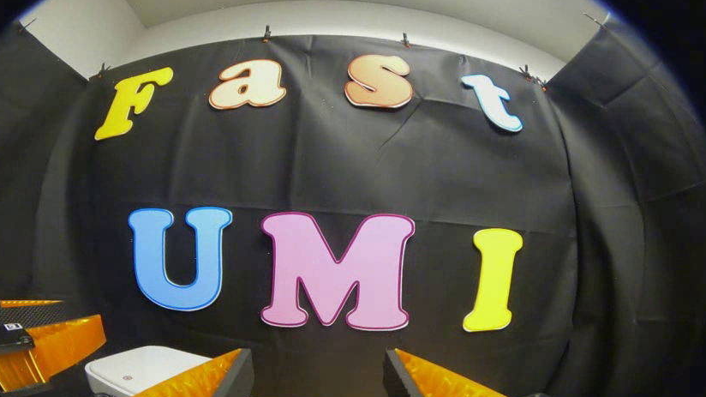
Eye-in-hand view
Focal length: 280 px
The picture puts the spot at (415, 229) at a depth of 29.7 inches.
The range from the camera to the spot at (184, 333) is 23.8 inches.
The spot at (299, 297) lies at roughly 26.2 inches from the camera.
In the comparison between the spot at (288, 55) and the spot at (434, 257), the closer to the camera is the spot at (434, 257).
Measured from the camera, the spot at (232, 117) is 30.2 inches away.
